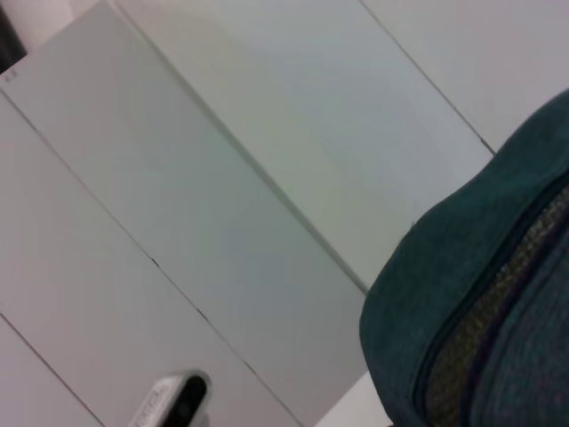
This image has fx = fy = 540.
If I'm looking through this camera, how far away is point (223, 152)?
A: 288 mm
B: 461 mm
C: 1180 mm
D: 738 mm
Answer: C
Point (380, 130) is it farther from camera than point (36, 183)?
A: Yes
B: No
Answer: B
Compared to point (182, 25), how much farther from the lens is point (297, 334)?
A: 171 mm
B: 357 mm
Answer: A
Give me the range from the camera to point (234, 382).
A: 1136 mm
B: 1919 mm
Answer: A
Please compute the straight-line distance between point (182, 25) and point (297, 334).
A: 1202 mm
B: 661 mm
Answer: B
